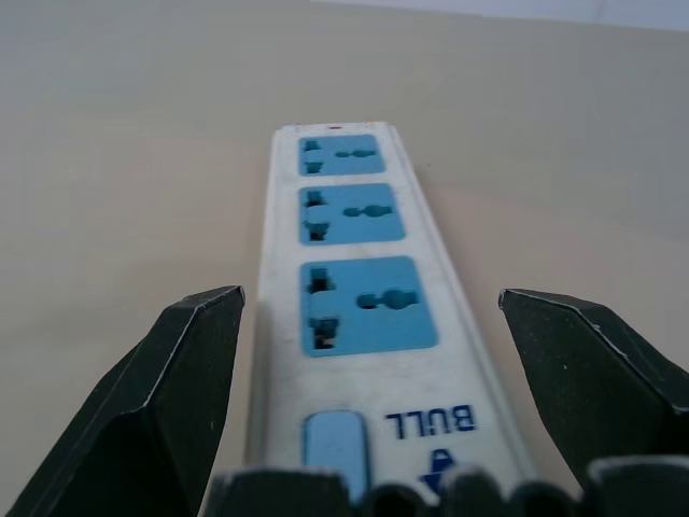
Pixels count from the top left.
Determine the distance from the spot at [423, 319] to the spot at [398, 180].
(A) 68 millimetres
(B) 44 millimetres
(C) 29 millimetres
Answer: (A)
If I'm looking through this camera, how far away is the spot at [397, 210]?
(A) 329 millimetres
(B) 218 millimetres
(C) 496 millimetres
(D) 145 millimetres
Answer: (D)
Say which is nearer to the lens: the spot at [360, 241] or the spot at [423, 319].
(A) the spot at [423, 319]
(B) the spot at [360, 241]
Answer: (A)
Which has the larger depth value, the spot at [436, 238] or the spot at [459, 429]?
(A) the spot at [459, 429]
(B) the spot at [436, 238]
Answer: (B)
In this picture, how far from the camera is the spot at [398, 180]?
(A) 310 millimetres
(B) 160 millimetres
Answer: (B)
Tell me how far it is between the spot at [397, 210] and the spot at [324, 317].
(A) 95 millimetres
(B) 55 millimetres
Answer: (B)
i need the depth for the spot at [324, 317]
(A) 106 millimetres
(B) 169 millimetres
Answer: (A)
